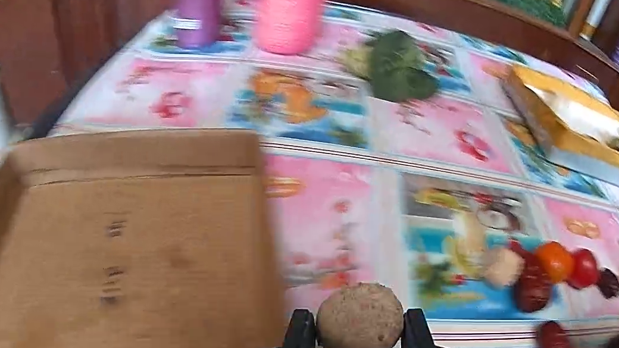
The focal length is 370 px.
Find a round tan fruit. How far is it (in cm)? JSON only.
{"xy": [358, 322], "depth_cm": 11.0}
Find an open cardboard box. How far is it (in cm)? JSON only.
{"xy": [121, 252], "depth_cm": 18.6}
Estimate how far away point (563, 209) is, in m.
0.317
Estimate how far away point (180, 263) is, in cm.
19.3
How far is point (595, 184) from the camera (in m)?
0.368
